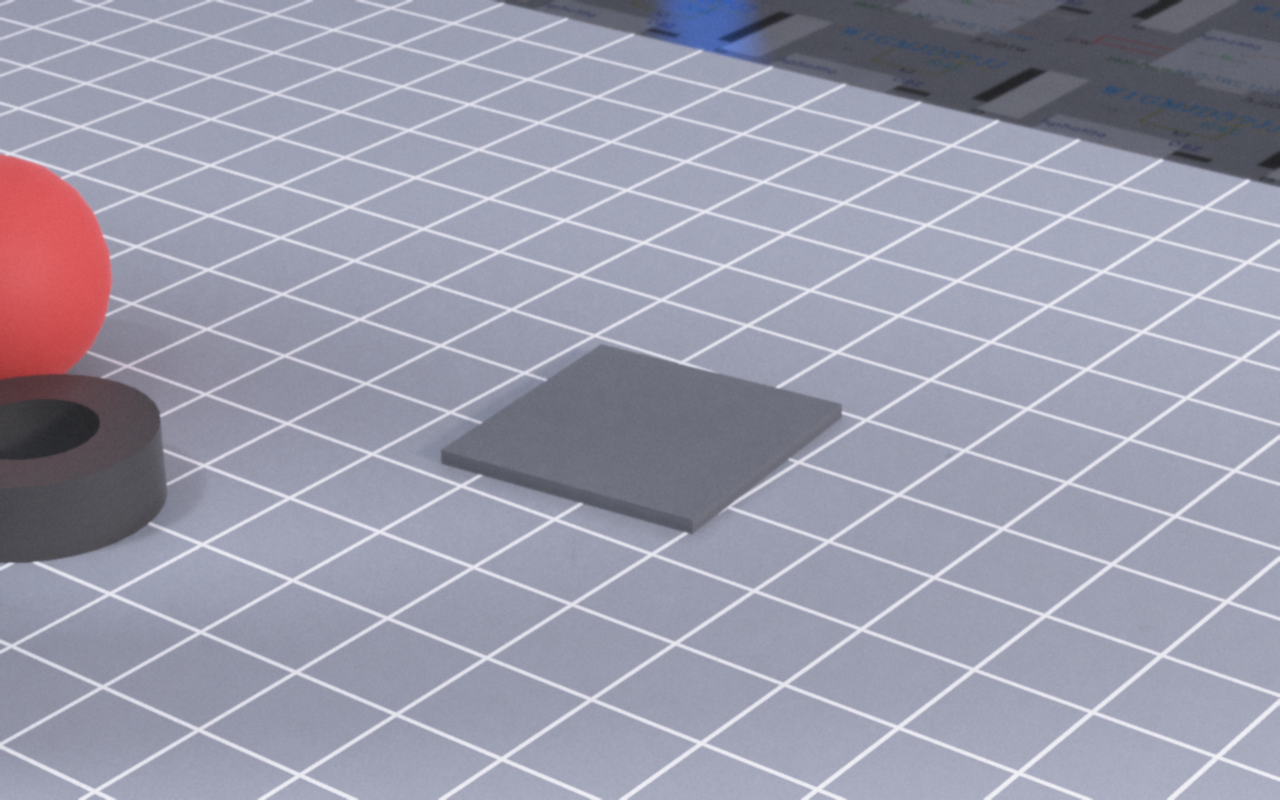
camera range to the point at 620,445:
0.721 metres
camera-to-tile @ 643,437 distance:
0.724 metres
the point at 67,406 depth value:
0.713 metres
farther one between the point at 500,618 and the point at 107,225:
the point at 107,225
